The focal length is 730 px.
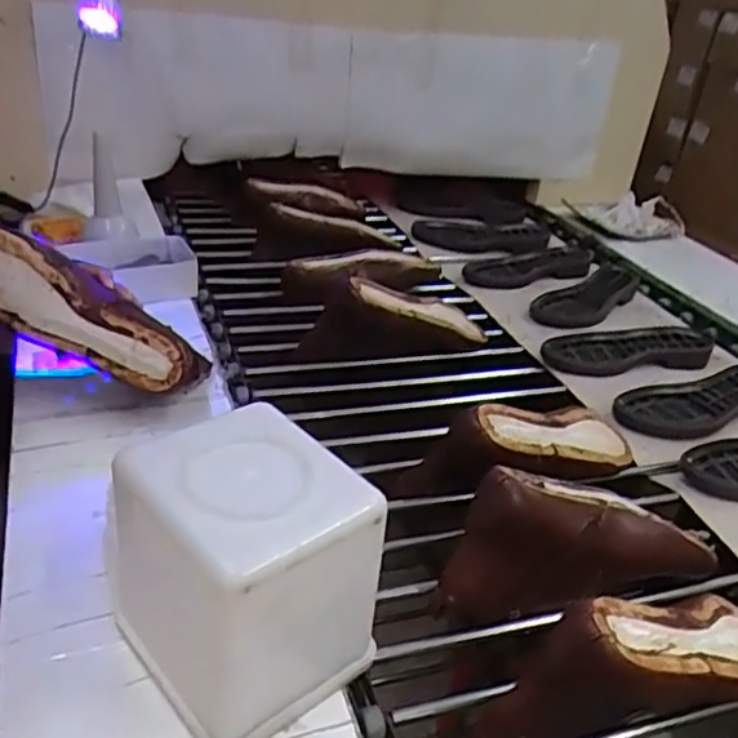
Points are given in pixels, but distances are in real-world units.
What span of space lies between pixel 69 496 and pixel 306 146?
104.4 centimetres

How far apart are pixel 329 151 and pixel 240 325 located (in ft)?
2.012

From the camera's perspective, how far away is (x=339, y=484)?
486 mm

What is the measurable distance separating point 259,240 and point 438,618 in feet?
3.271

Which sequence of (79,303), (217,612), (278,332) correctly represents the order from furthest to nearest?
(278,332), (79,303), (217,612)

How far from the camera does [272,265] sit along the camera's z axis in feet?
4.258

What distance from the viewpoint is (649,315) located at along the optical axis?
1.345 m

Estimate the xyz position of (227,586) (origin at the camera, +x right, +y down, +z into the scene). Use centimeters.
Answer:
(-8.0, 12.3, 41.1)

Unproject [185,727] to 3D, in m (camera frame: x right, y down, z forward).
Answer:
(-0.124, 0.241, 0.491)

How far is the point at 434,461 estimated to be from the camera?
0.795 metres

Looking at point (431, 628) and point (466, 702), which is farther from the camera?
point (431, 628)

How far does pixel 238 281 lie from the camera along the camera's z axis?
4.106ft

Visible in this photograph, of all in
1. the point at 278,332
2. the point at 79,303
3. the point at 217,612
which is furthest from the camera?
the point at 278,332

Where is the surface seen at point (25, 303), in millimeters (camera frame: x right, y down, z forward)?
(-340, -64, 721)

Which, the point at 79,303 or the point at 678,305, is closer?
the point at 79,303

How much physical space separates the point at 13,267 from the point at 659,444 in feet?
2.607

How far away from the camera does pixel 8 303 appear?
2.365ft

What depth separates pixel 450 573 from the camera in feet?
2.161

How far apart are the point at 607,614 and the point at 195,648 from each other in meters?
0.284

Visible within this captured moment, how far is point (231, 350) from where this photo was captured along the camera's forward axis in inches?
41.11

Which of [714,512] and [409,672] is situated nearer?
[409,672]

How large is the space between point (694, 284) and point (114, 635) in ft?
4.247

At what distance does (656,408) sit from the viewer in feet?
3.288
